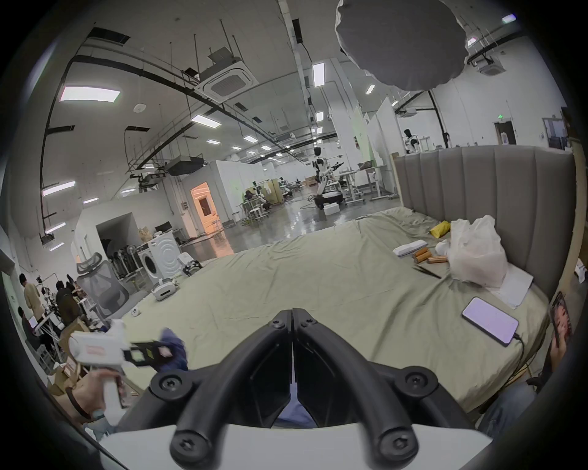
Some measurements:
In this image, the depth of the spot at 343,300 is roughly 19.4in.
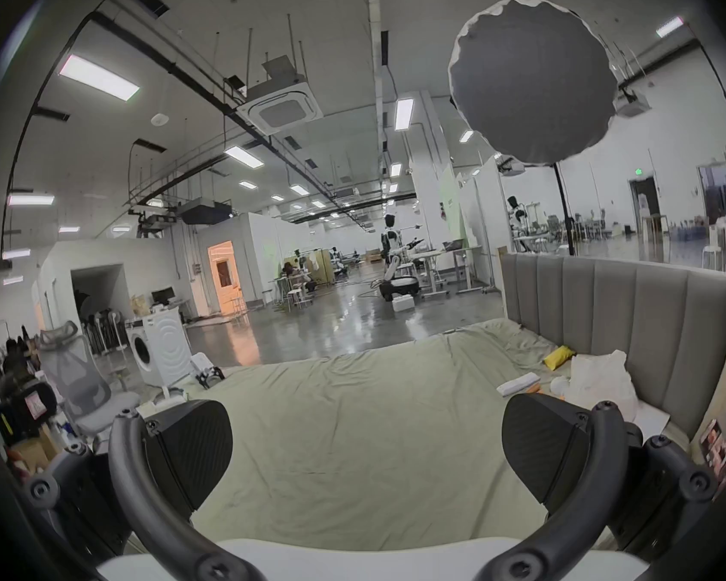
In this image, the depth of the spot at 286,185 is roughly 291.5in.
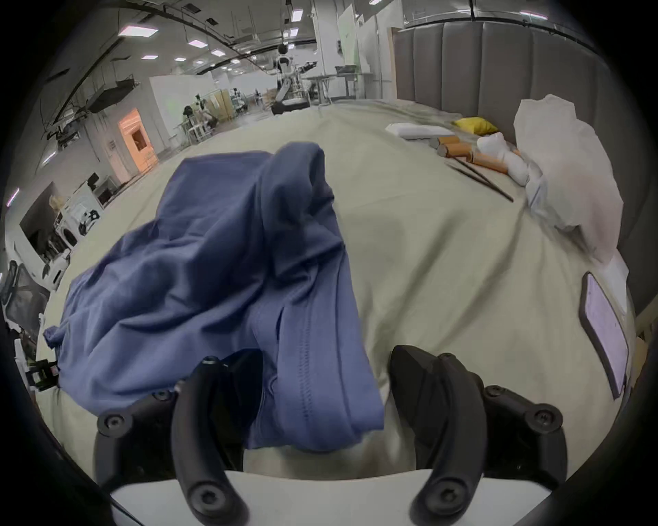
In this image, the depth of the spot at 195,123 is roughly 147.6in.
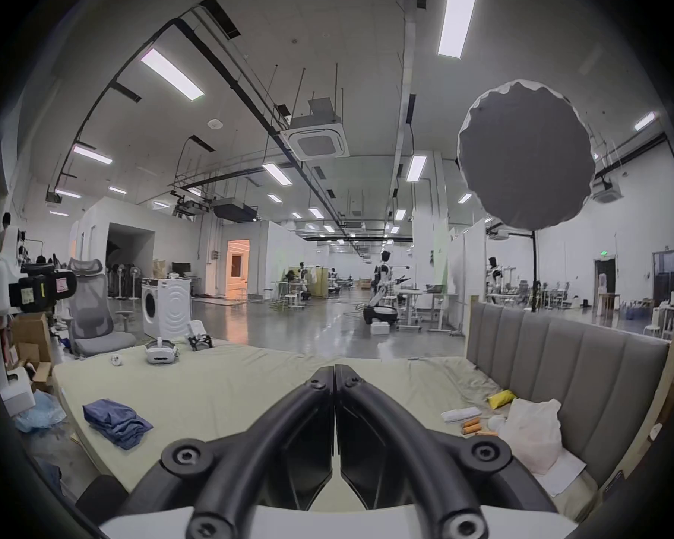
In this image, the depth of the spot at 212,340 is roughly 50.8in.
